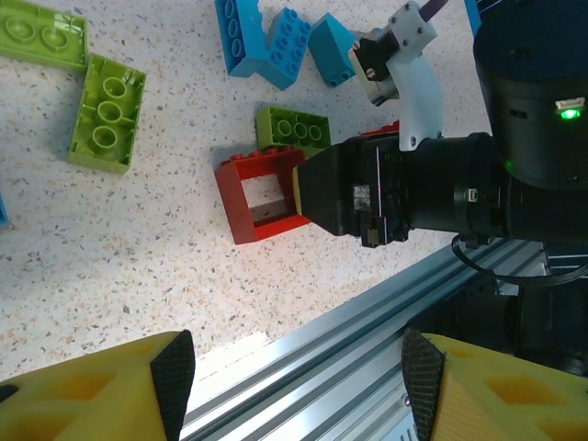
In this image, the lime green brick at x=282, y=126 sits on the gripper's left.
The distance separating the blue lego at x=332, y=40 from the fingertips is 30.7cm.
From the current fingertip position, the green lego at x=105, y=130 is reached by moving 11.4cm left, 2.5cm up and 13.9cm forward.
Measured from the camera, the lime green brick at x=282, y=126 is 29.1cm away.
